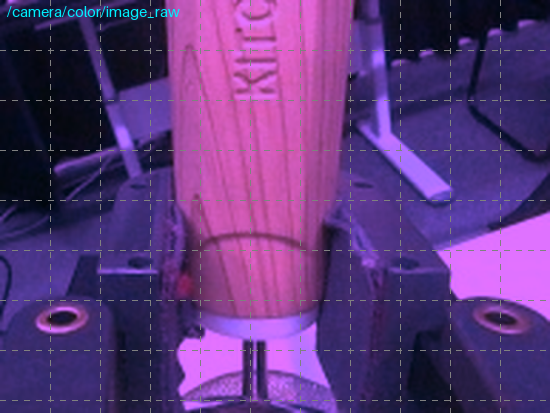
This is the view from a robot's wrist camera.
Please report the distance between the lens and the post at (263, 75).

The photo places the post at (263, 75) at a depth of 8 centimetres.

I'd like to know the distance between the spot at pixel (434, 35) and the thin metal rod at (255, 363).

A string stretched from the spot at pixel (434, 35) to the thin metal rod at (255, 363) would measure 244 centimetres.

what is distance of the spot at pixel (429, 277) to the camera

The distance from the camera to the spot at pixel (429, 277) is 8 centimetres.

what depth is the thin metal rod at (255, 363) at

Measured from the camera, the thin metal rod at (255, 363) is 10 centimetres away.

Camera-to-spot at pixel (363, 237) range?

The camera is separated from the spot at pixel (363, 237) by 9 centimetres.

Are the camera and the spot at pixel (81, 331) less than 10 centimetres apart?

yes

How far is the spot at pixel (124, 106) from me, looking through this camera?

Measured from the camera, the spot at pixel (124, 106) is 163 centimetres away.

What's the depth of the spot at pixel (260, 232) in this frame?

The spot at pixel (260, 232) lies at roughly 9 centimetres from the camera.

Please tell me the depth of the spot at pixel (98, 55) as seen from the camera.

The distance between the camera and the spot at pixel (98, 55) comes out to 162 centimetres.

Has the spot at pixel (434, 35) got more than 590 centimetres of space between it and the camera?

no

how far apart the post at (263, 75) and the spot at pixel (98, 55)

The spot at pixel (98, 55) lies at a distance from the post at (263, 75) of about 166 centimetres.

